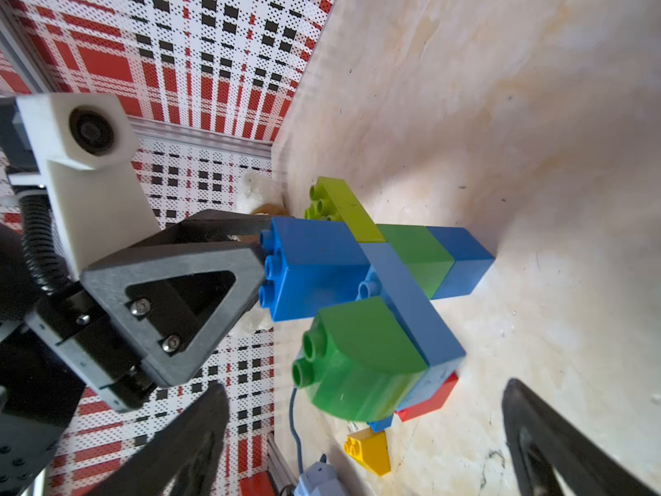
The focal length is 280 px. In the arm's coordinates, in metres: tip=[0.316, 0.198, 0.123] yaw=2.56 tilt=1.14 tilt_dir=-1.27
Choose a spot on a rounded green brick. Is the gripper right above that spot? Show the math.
Rounded green brick: at (359, 356)
Spot straight below the gripper: (361, 402)
Offset right in the image ≈ 0.011 m
Offset up in the image ≈ 0.017 m
Image right, in the arm's axes = (cos(yaw), sin(yaw)) = (cos(2.56), sin(2.56)) = (-0.836, 0.549)
Image up, in the arm's axes = (-sin(yaw), cos(yaw)) = (-0.549, -0.836)
Move = offset right × image right + offset up × image up = 0.011 × (-0.836, 0.549) + 0.017 × (-0.549, -0.836) = (-0.019, -0.008) m
Goal = tip + move = (0.316, 0.198) + (-0.019, -0.008) = (0.297, 0.190) m
Length of the move = √((-0.019)² + (-0.008)²) = 0.021 m
Lined up (within 0.02 m)? 0.021 ≥ 0.02, so no
